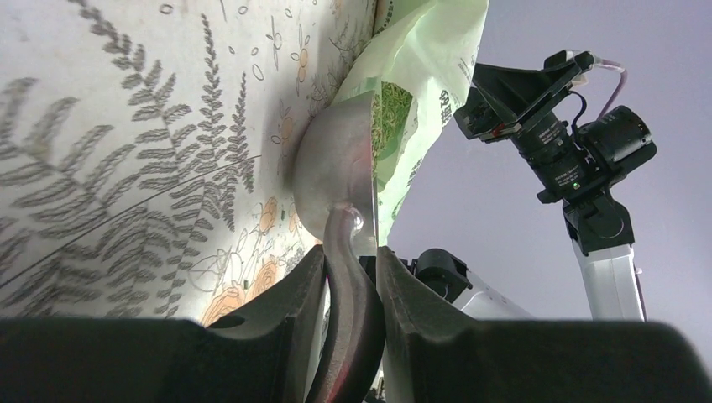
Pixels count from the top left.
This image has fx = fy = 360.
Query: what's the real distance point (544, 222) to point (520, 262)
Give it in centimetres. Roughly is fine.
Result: 11 cm
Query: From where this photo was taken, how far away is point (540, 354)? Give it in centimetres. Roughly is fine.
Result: 3 cm
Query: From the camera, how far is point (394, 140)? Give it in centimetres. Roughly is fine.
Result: 21 cm
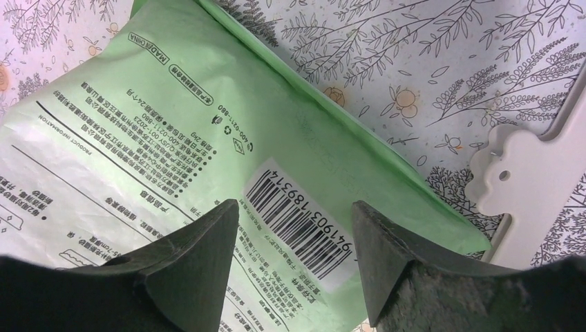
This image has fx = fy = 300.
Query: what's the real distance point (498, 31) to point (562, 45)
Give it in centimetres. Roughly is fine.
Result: 3 cm
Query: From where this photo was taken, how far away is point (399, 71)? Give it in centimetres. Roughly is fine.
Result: 17 cm
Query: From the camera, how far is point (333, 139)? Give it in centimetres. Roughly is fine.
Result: 17 cm
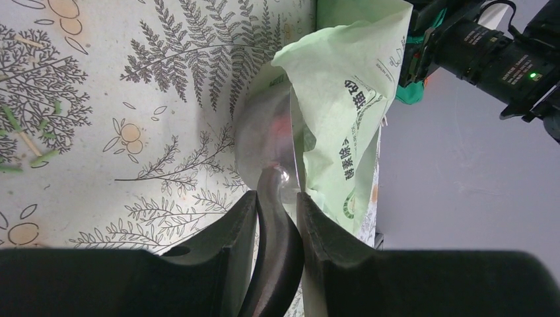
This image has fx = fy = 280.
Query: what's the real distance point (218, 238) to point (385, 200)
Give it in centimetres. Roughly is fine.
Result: 64 cm
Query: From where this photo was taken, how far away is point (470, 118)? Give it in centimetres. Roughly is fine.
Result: 55 cm
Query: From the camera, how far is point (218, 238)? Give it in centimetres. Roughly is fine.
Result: 9 cm
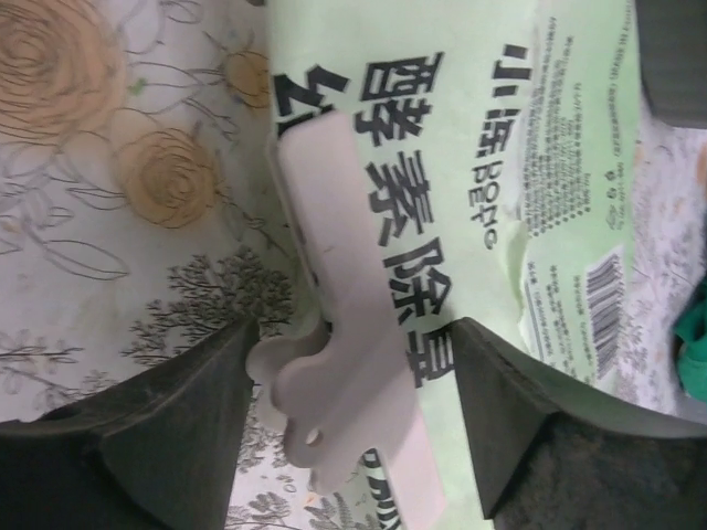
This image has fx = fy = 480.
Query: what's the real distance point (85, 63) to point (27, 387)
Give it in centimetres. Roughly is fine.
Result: 8 cm
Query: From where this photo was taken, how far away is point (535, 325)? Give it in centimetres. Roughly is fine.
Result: 20 cm
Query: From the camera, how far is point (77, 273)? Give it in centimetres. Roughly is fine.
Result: 12 cm
